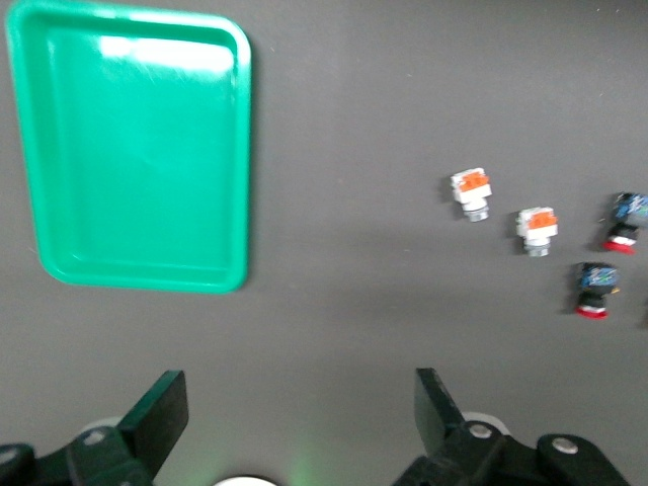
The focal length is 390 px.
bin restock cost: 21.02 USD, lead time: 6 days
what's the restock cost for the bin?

21.02 USD

What's the camera depth reading for the spot at (348,382) in millimetres?

around 602 mm

Need depth of the green tray at (133,151) from the camera. Give it in millimetres.

around 493 mm

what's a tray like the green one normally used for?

It's normally used for holding or carrying small items.

Find the depth of the spot at (540,39). Give it in millimetres.

around 464 mm

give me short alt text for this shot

Gripper above a green tray and small toy-like figures

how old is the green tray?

Can't tell its age from the photo.

